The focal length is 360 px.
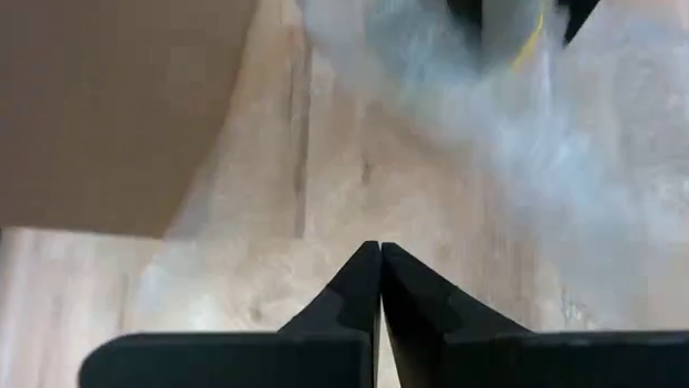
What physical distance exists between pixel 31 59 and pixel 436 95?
0.26m

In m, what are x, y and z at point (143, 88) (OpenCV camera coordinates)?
(-0.142, -0.074, 0.252)

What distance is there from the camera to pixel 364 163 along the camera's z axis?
0.30 metres

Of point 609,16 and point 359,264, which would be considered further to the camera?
point 609,16

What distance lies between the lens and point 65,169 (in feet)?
0.71

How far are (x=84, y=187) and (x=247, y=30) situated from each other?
8.28 inches

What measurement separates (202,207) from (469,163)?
9.15 inches

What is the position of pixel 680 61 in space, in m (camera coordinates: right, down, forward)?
(0.239, -0.094, 0.249)

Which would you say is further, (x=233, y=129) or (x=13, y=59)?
(x=233, y=129)

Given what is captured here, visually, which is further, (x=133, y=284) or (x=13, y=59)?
(x=133, y=284)

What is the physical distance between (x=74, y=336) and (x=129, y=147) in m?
0.21

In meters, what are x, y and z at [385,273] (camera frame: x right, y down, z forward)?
(0.010, 0.020, 0.088)

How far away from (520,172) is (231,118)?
0.25 m

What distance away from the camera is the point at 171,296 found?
31.5 cm

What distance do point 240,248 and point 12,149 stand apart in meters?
0.16

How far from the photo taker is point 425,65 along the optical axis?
30.0cm

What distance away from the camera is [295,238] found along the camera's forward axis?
0.30m

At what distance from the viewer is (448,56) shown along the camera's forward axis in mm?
297

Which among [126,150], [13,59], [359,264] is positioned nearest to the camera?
[359,264]

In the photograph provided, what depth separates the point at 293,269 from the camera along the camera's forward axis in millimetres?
291

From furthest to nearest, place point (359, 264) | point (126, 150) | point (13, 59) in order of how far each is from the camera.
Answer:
point (126, 150), point (13, 59), point (359, 264)

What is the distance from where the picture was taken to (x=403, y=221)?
0.907 feet

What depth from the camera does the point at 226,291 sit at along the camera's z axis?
0.30m
